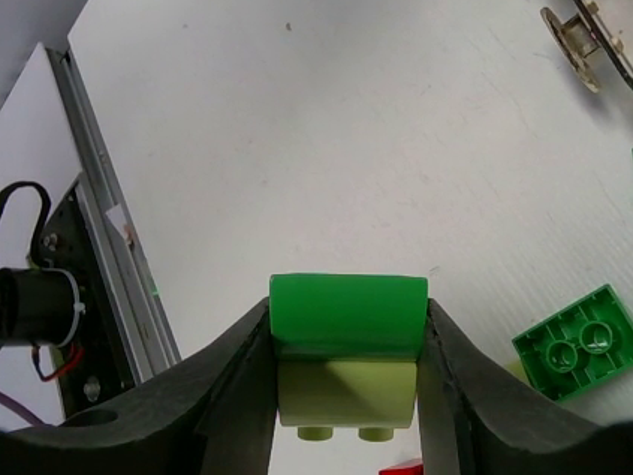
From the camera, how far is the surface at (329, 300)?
4.6 inches
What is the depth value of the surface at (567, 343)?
8.9 inches
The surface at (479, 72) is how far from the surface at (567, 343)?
5.7 inches
